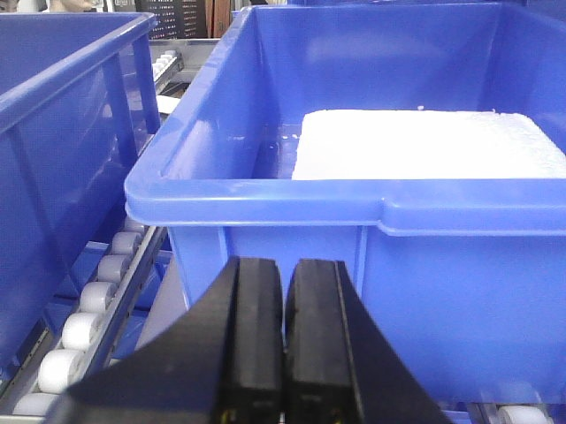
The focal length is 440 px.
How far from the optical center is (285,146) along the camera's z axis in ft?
2.000

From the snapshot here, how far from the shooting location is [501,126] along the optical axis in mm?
445

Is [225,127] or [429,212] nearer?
[429,212]

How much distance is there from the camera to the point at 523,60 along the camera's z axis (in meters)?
0.510

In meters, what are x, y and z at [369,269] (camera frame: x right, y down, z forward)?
(0.047, 0.038, 0.216)

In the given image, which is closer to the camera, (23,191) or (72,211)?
(23,191)

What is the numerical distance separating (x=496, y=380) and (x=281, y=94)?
1.556ft

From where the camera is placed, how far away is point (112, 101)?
0.465 m

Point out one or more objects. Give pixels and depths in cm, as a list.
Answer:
- white foam slab (424, 146): 42.2 cm
- blue crate (398, 230): 17.8 cm

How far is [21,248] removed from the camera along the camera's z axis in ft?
1.061

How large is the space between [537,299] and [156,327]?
0.285 m

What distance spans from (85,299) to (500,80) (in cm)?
54.2

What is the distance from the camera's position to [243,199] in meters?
0.182

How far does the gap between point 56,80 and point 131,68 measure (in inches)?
6.87

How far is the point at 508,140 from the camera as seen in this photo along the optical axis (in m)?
0.420

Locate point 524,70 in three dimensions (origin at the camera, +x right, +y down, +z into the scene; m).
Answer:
(0.288, -0.140, 0.504)

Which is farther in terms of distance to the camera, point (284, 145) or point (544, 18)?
point (284, 145)

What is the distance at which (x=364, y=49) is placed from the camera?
608 millimetres
